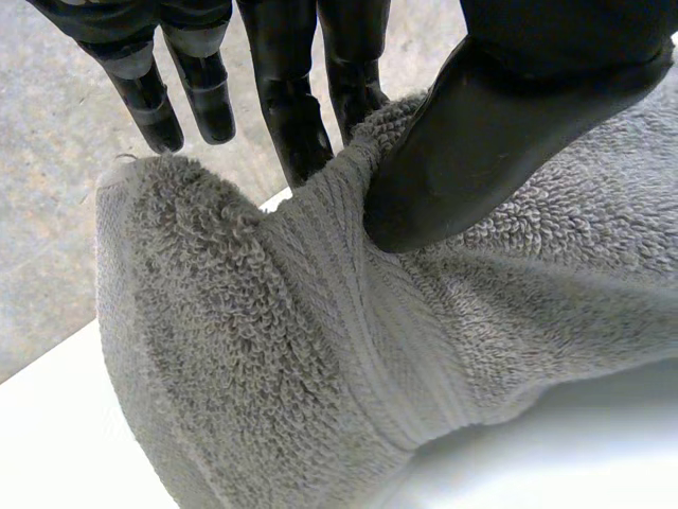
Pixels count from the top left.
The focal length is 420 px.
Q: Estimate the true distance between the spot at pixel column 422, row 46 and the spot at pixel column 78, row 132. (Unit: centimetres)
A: Roughly 67.5 centimetres in a straight line.
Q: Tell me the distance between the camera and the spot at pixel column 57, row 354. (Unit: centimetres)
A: It's 56.6 centimetres away.
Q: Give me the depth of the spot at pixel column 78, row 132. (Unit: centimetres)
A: The camera is 55.9 centimetres from the spot at pixel column 78, row 132.
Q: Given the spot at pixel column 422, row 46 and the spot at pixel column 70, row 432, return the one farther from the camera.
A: My answer is the spot at pixel column 422, row 46.
